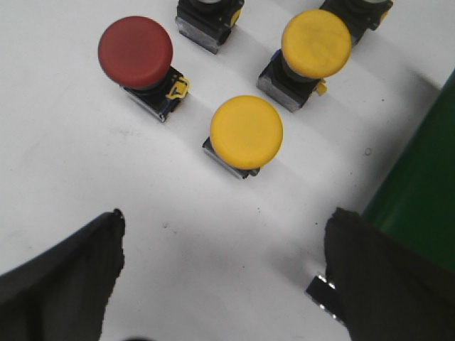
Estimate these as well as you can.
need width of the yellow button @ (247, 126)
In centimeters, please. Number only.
3.7

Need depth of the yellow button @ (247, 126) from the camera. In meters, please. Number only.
0.178

